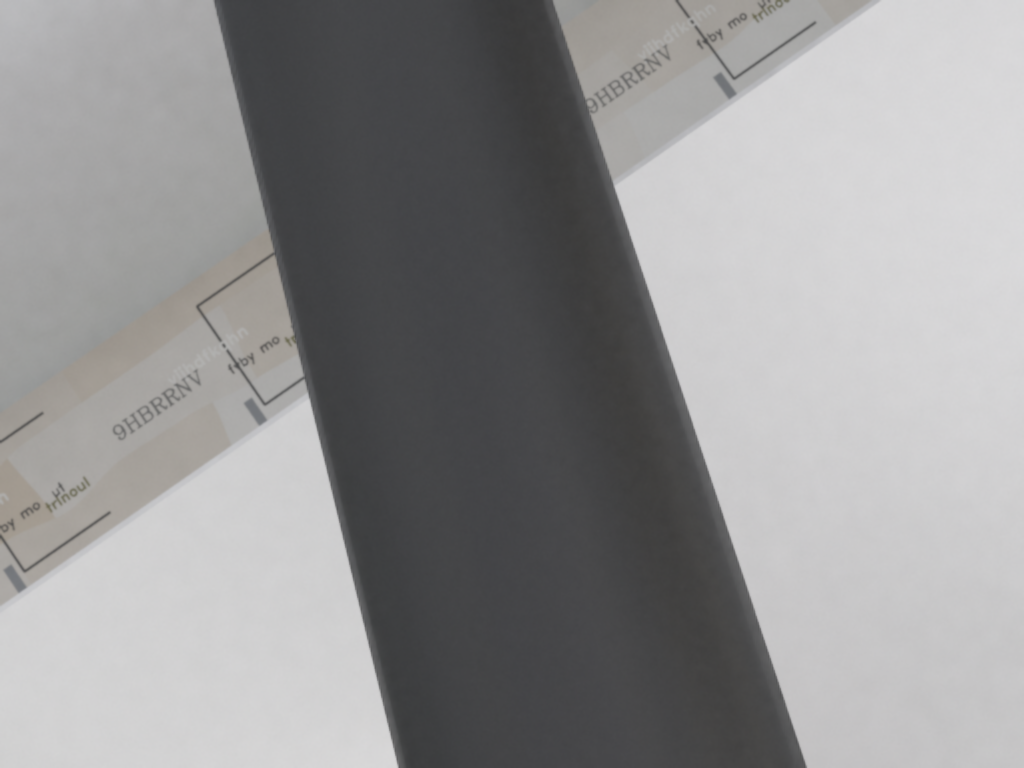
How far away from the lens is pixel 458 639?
311 mm

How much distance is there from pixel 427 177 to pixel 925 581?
25.6cm

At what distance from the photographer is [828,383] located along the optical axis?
0.535 meters

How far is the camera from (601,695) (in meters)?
0.300

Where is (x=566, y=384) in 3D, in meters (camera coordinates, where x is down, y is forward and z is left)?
(0.000, 0.325, -0.010)

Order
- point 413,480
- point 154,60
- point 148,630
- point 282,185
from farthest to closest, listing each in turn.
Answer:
1. point 154,60
2. point 148,630
3. point 282,185
4. point 413,480

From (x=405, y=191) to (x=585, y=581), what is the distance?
0.086 metres

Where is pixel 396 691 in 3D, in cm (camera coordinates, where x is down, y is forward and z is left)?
(5.6, 32.3, 2.1)

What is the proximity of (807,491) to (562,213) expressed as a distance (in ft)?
0.709

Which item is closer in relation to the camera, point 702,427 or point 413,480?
point 413,480

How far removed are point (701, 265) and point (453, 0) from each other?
0.652 feet

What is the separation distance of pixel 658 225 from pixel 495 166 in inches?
8.04

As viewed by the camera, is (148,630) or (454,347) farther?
(148,630)

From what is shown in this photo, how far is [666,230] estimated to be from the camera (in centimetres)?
54.1

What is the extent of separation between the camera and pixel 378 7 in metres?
0.356

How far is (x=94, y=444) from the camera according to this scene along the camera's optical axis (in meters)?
1.272

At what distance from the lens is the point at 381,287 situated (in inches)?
13.24

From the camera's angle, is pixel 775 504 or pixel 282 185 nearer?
pixel 282 185

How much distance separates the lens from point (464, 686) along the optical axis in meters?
0.308

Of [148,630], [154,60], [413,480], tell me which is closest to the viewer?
[413,480]

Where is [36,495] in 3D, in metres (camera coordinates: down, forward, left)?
(0.081, 1.268, 0.343)

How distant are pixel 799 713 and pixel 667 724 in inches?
9.35

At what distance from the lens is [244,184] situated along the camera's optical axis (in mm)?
1150
